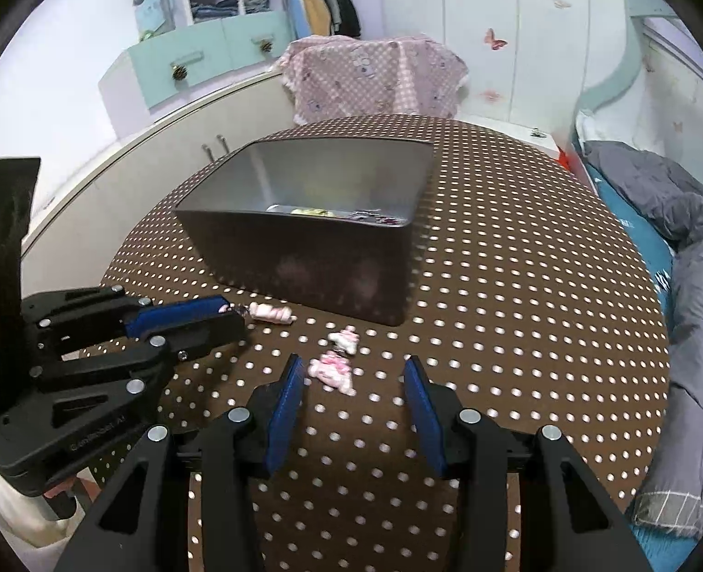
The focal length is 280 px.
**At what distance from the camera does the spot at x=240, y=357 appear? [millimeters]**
149 mm

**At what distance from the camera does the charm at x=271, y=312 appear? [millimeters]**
156 mm

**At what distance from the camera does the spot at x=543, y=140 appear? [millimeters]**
1027 mm

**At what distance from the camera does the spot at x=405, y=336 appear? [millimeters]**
147 mm

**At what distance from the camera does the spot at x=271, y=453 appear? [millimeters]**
66 mm

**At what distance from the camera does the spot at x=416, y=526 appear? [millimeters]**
85 mm

